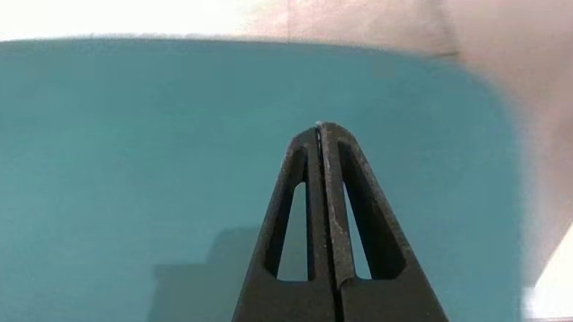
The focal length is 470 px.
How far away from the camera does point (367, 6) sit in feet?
4.00

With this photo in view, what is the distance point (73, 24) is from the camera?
4.666ft

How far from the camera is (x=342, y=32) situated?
1183 millimetres

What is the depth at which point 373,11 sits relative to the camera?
3.950 feet

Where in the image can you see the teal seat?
(106,182)

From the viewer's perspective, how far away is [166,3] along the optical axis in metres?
1.41

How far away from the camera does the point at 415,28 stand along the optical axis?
113.5 cm

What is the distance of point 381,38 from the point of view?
1.13 m

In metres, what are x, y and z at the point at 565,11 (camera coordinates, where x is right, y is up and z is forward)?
(0.310, 0.167, 0.512)

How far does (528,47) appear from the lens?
0.64 metres

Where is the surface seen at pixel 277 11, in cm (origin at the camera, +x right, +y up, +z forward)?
(-2.5, 41.5, 128.7)

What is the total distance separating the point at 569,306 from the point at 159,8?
4.175 feet
